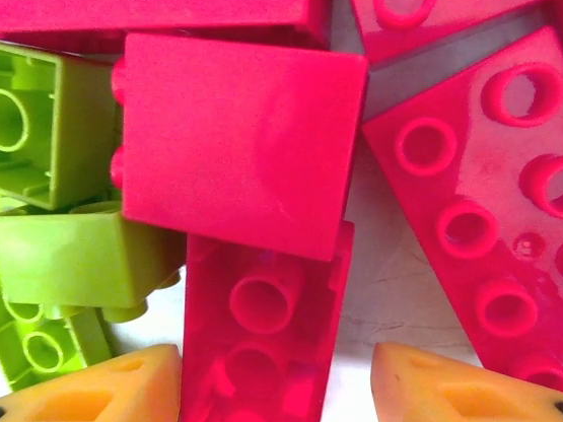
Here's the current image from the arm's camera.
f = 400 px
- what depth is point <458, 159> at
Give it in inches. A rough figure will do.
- 3 in
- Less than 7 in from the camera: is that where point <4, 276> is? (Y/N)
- Y
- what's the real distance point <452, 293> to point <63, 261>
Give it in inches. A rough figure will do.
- 3 in
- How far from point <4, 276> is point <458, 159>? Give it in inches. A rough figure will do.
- 4 in
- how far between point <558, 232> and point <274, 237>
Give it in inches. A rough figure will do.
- 2 in
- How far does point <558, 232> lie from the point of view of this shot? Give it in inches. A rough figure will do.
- 3 in
